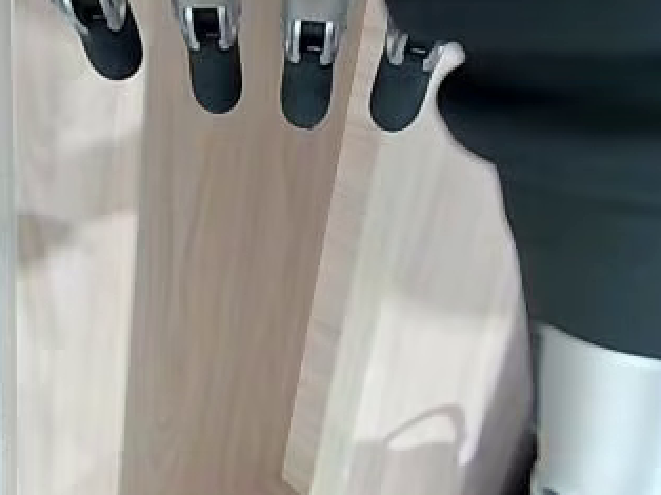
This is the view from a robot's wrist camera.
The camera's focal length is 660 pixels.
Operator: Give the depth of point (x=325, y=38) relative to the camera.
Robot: 162 millimeters
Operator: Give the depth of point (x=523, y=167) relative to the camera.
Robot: 62 millimeters
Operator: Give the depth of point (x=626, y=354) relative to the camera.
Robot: 66 millimeters
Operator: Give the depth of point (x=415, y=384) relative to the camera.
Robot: 219 millimeters
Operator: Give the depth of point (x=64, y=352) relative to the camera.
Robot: 562 millimeters
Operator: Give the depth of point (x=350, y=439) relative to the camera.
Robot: 212 millimeters
